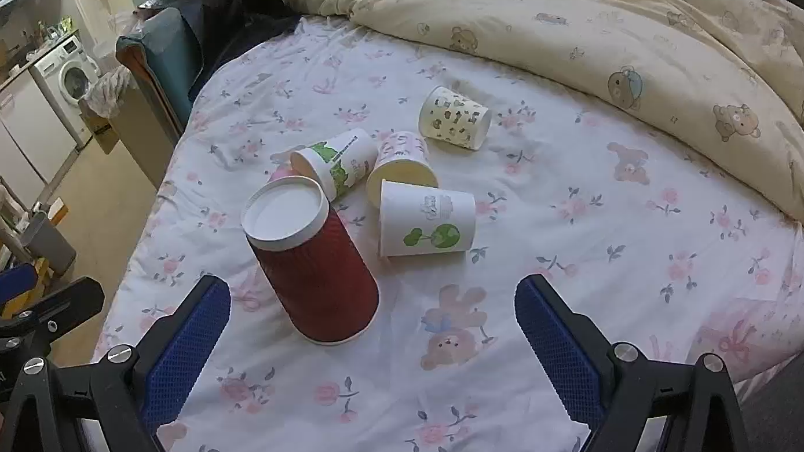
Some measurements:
**Question:** How wide does the hand have to open to take the red ribbed paper cup? In millimetres, please. Tell me briefly.
**Answer:** Roughly 64 mm.

**Question:** So how far is the red ribbed paper cup at (317,272) from the sheet at (629,18)? In millimetres, please. Tell me briefly.
**Answer:** 602 mm

**Question:** Please tell me the depth of the red ribbed paper cup as seen from the camera. In millimetres, please. Tell me briefly.
**Answer:** Somewhere near 227 mm.

**Question:** Estimate the distance from the camera to the flowered bedspread at (372,440). In millimetres, please. Tell me briefly.
**Answer:** About 197 mm from the camera.

